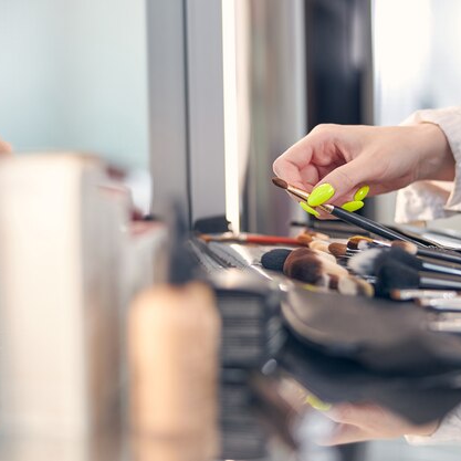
For the makeup brush at 346,215, the width is 0.7 centimetres.
